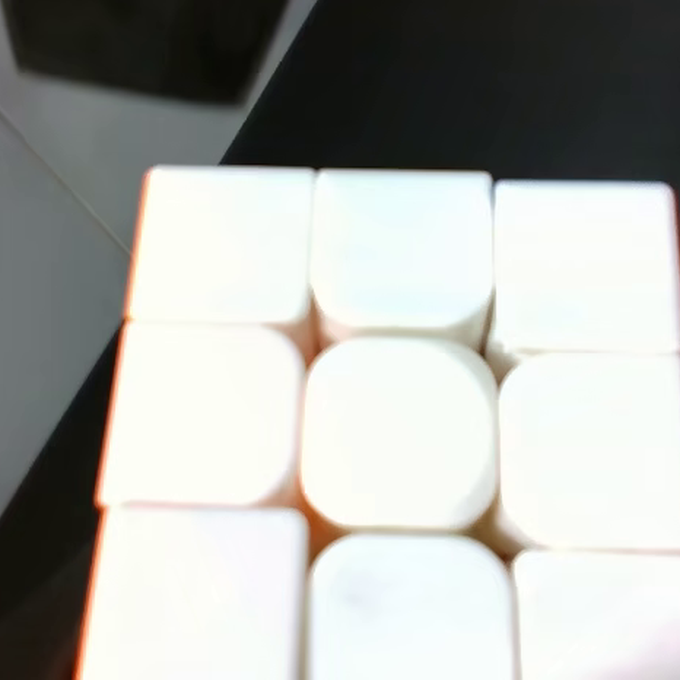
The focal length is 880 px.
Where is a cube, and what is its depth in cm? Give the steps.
Location: (402, 263)
Endpoints: (311, 258), (490, 259)
Apparent size = √((490 − 311)² + (259 − 258)²) = 179 px
Real size ≈ 1.8 cm
Depth = focal length × real size / apparent size = 880 × 1.8 / 179 = 8.8 cm
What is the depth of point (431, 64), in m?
0.60
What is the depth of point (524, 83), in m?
0.56
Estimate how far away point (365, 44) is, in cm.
63.6
